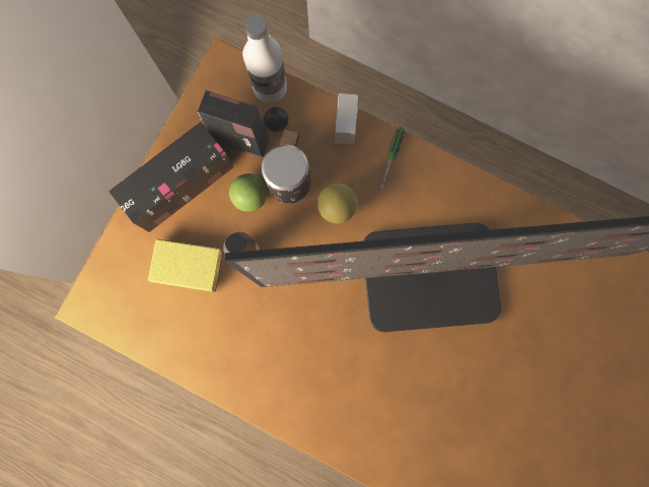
Estimate how far from the lens the spot at pixel (156, 477) is. Roughly is fine.
1.67m, roughly.
What's the depth to the bottle at (264, 62)? Roughly is fine.
The camera is 0.99m from the bottle at (264, 62).
Is the separation between the can at (286, 174) and the camera under 0.55m?
nope
Need to know the nearer one: the spot at pixel (131, 208) or the spot at pixel (233, 264).
The spot at pixel (233, 264) is the nearer one.
